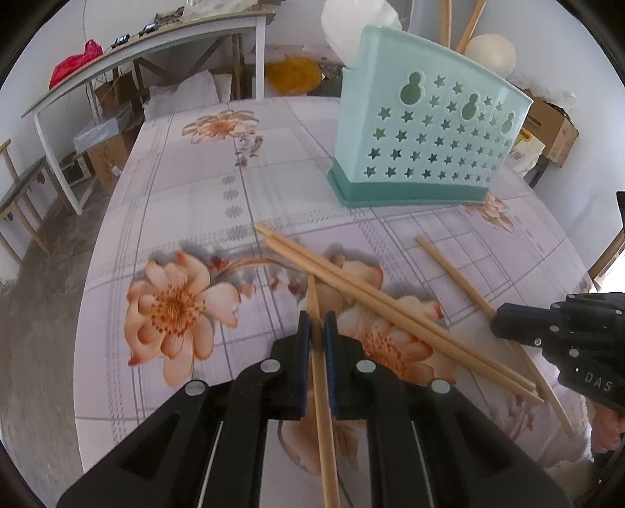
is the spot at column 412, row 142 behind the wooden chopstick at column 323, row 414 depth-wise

Yes

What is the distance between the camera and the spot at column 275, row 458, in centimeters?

8.4

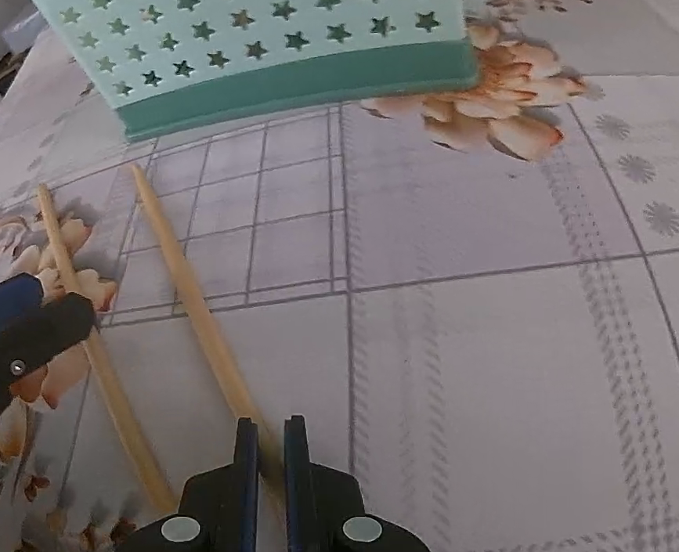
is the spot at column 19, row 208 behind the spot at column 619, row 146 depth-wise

Yes

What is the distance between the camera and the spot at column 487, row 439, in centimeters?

11.6

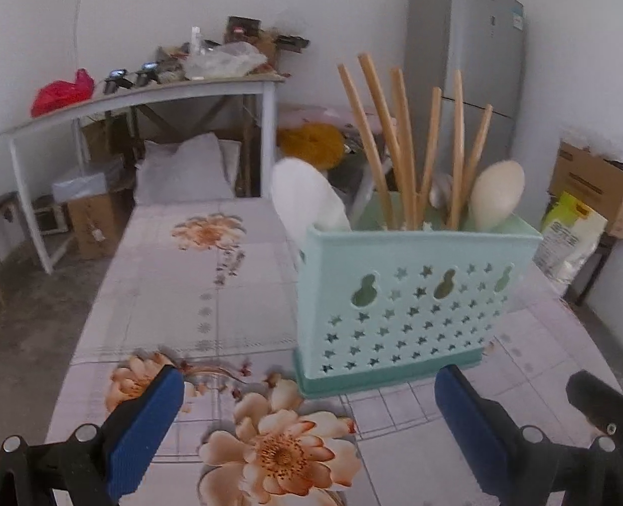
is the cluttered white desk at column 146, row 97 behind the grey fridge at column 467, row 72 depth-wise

No

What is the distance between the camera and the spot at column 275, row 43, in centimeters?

158.2

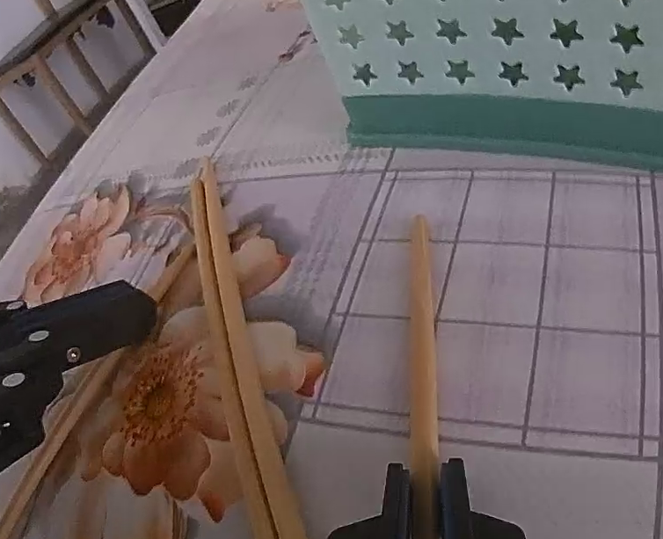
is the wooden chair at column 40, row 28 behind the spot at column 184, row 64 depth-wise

Yes

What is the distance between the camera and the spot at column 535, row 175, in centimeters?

17.6

